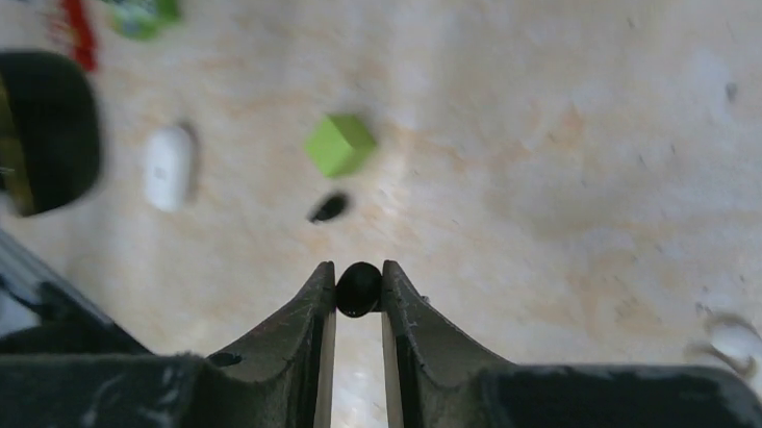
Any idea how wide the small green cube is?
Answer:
33 millimeters.
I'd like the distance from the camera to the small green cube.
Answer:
233 millimeters.
